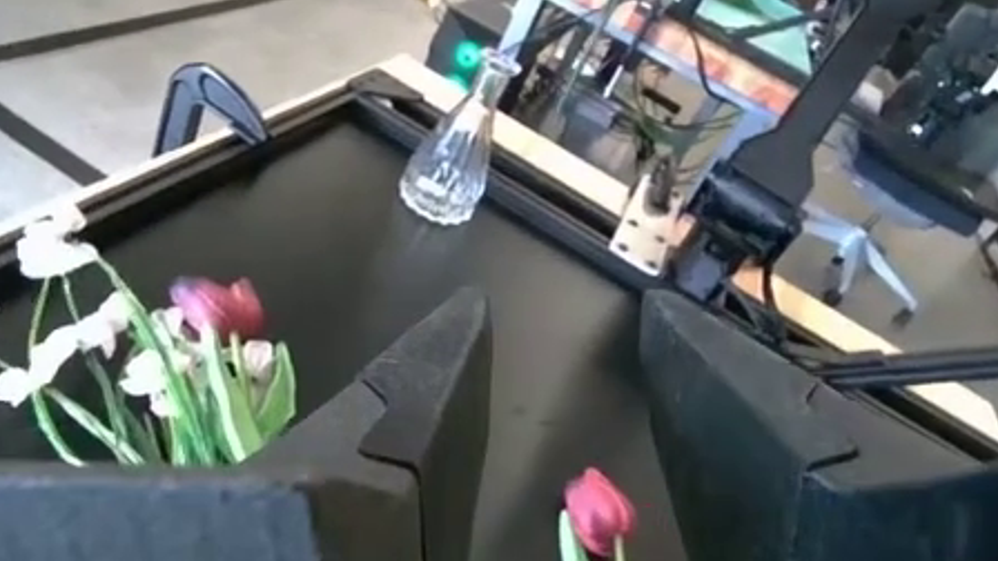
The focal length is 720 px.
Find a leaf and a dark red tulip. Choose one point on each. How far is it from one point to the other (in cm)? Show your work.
Leaf: at (571, 550), depth: about 37.7 cm
Dark red tulip: at (600, 508), depth: about 40.7 cm
Offset across the image: about 2.1 cm
Depth offset = 40.7 - 37.7 = 3.0 cm
Distance = sqrt(offset across the image^2 + depth offset^2) = sqrt(2.1^2 + 3.0^2) = 3.7 cm
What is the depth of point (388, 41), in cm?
314.2
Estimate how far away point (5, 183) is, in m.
1.62
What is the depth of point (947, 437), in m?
0.65
